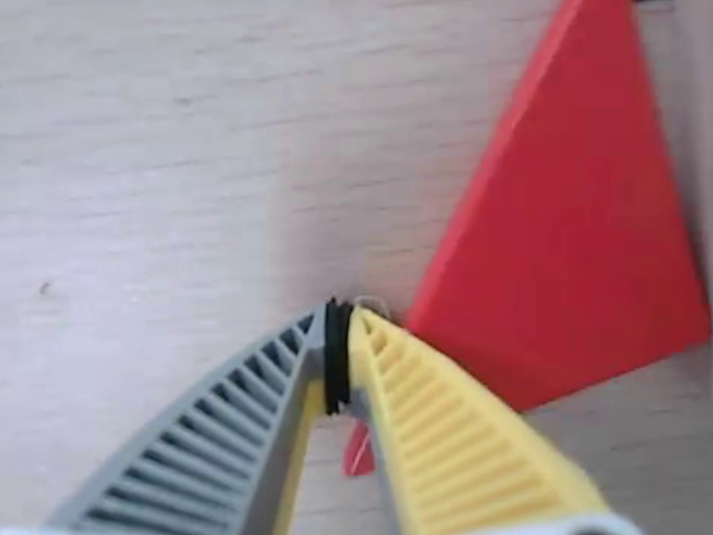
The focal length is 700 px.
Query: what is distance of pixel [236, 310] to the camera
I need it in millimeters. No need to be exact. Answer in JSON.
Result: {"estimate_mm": 127}
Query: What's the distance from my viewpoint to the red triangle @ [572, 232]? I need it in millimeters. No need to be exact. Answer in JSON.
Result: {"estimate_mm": 121}
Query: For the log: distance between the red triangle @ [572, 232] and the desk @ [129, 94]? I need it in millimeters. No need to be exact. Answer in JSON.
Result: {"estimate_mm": 79}
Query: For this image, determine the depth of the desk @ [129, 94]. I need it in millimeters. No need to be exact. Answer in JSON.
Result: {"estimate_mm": 115}
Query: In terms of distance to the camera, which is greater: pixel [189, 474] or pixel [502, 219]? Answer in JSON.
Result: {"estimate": "pixel [502, 219]"}
